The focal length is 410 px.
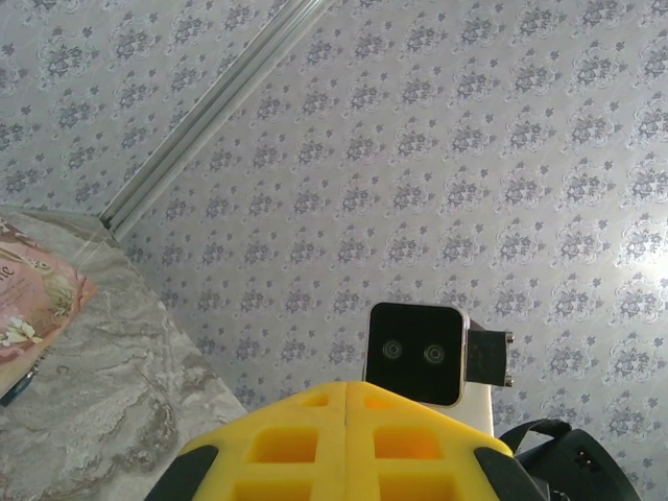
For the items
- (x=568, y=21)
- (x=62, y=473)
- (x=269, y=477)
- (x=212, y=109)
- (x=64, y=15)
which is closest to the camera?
(x=269, y=477)

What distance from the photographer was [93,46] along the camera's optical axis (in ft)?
1.70

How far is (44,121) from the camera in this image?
1.802ft

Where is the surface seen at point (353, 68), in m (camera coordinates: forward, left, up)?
(0.701, -0.024, 0.314)

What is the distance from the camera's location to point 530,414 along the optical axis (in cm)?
62.8

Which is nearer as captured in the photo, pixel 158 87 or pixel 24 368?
pixel 24 368

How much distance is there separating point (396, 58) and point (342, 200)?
0.25 metres

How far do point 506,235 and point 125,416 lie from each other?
583mm

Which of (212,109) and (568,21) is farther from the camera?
(212,109)

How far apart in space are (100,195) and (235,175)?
0.808ft

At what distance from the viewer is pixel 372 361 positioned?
18.0cm

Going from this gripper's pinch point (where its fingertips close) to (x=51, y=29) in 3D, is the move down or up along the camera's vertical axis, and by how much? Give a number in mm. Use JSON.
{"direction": "up", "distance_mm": 292}

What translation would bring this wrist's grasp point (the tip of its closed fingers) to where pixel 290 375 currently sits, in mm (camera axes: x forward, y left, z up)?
(626, 86, -183)

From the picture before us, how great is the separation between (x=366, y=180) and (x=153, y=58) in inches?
14.62

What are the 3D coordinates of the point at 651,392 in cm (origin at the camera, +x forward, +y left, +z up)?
(59.0, -45.5, -20.7)

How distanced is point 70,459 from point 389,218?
1.705 feet

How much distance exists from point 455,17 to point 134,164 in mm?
609

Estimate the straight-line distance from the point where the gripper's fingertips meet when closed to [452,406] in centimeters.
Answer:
8.6

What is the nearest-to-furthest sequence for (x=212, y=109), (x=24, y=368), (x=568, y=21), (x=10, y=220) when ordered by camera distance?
(x=24, y=368), (x=10, y=220), (x=568, y=21), (x=212, y=109)

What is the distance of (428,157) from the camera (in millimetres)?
669

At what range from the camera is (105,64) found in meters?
0.55

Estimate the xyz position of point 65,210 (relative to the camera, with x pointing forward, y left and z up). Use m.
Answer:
(0.696, 0.470, 0.070)

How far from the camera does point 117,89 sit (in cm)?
59.3

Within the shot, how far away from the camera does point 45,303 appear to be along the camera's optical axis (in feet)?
1.31

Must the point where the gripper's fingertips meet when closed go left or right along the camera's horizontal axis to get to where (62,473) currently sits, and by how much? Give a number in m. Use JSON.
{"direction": "left", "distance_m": 0.264}

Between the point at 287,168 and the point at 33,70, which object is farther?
the point at 287,168

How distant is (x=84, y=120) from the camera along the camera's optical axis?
1.946 ft
